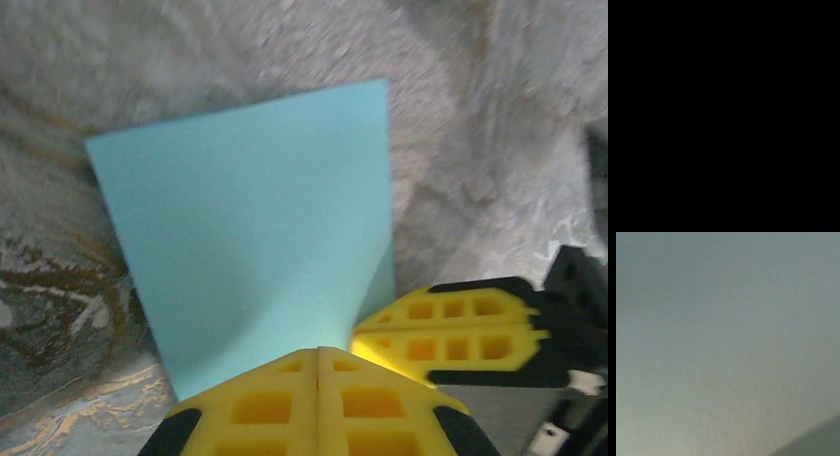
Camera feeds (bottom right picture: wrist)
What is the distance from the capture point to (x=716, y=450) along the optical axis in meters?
0.091

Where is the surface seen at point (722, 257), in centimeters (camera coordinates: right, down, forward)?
(-0.1, -1.9, 8.4)

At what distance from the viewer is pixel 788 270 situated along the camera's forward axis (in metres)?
0.077

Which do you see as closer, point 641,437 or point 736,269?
point 736,269

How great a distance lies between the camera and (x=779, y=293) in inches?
3.09

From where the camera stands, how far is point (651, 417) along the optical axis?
0.332ft

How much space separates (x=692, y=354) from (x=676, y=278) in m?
0.019

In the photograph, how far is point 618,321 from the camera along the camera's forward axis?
0.339ft

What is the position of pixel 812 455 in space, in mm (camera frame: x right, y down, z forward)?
(18, 24, 79)

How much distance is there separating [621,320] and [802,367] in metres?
0.053

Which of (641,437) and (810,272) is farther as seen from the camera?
(641,437)

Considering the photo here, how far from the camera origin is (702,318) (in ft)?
0.292

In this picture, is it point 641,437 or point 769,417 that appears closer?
point 769,417

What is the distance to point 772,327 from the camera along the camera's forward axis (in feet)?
0.263

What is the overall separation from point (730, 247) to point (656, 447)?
57mm

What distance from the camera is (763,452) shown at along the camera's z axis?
8.5 cm

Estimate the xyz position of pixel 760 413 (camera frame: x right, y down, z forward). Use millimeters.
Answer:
(7, 16, 84)

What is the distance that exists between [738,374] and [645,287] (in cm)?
3.4

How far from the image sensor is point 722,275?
0.085m

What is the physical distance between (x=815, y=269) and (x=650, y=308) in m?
0.044
